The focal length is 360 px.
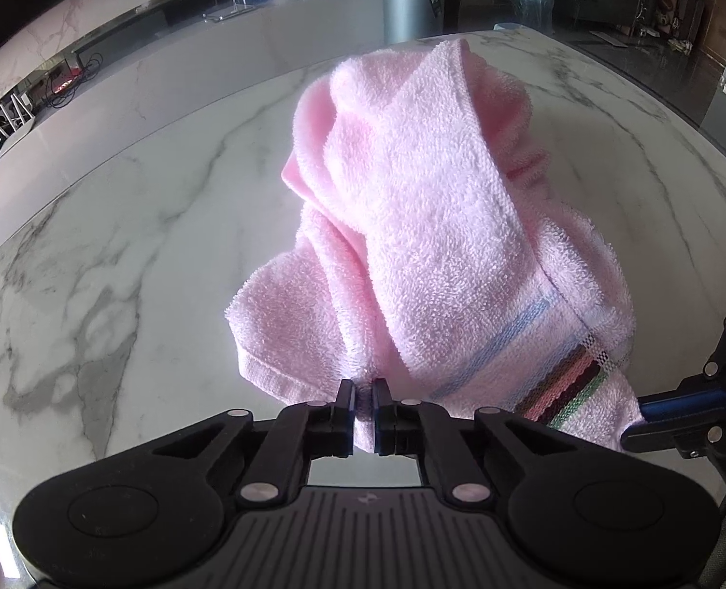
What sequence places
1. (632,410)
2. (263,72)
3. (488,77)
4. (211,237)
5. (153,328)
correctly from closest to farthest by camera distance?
(632,410), (488,77), (153,328), (211,237), (263,72)

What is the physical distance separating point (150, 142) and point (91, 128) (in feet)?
3.434

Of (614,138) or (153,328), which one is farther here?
(614,138)

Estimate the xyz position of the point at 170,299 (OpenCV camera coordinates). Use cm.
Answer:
(-12.5, 0.3, 21.0)

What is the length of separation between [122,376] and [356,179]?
0.180 meters

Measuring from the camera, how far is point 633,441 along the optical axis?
0.114 meters

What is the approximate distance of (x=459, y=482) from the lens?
62 millimetres

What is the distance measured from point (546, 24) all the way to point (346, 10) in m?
1.309

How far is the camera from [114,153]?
3.451 feet

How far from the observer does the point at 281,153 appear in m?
0.280

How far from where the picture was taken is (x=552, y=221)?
0.430 ft

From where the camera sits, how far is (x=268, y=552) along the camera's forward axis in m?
0.043

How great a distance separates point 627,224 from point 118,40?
166.9 cm

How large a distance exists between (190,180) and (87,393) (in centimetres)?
19.1

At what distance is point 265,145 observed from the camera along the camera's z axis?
0.287 meters

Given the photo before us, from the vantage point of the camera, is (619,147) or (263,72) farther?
(263,72)

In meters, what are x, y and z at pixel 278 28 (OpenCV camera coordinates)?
(-0.317, -1.005, 1.062)

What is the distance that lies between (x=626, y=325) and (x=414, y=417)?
0.101 meters

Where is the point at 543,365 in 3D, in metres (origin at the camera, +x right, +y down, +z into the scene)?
(0.074, 0.029, 0.132)

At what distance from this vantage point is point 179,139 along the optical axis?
31.4cm

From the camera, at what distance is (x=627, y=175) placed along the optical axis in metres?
0.254

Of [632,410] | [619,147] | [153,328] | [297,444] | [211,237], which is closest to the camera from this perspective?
[297,444]

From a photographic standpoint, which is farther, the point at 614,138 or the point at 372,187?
the point at 614,138
